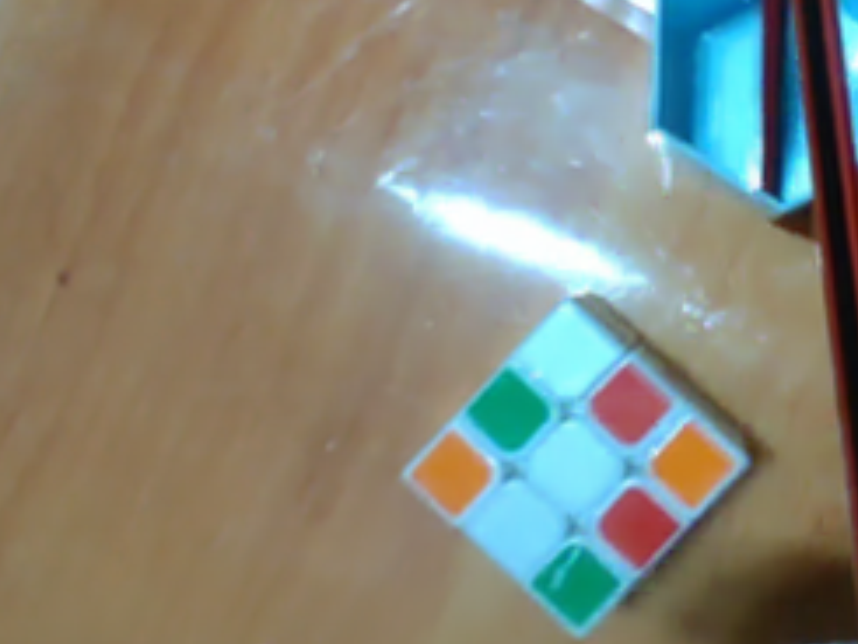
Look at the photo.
the colour cube at pixel (579, 467) est. width:
58 millimetres
viewer distance to the colour cube at pixel (579, 467):
349 millimetres
